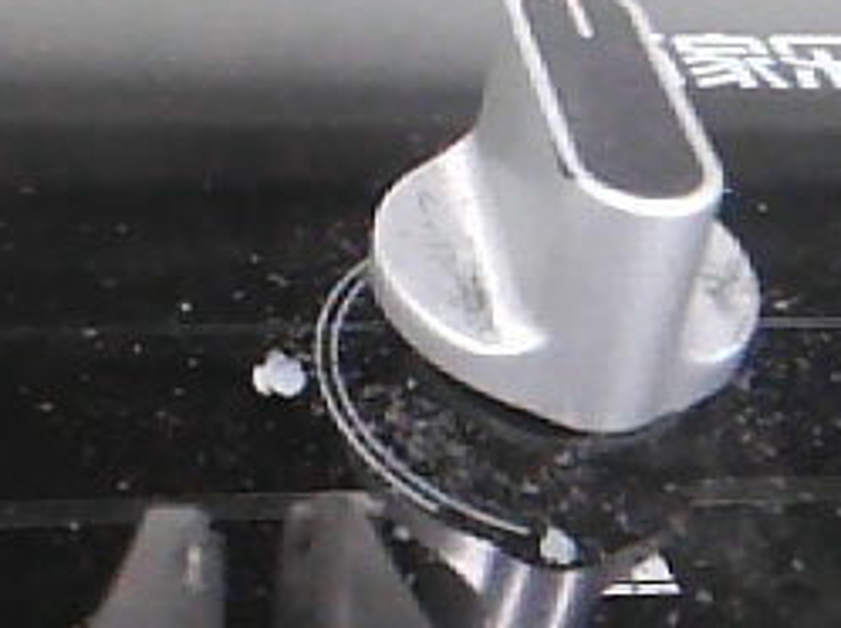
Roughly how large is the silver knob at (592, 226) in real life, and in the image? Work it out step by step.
Physical span ≈ 3.7 cm
Endpoints: (493, 392), (680, 83)
Apparent span = √((680 - 493)² + (392 - 83)²) = 361 px
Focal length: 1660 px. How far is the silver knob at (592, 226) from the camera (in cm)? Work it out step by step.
Distance = focal length × physical span / apparent span = 1660 × 3.7 / 361 = 17.0 cm
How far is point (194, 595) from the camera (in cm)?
9.7
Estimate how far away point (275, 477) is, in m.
0.174
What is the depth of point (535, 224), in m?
0.165
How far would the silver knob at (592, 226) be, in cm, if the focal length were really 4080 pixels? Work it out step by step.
Distance = focal length × physical span / apparent span = 4080 × 3.7 / 361 = 41.8 cm
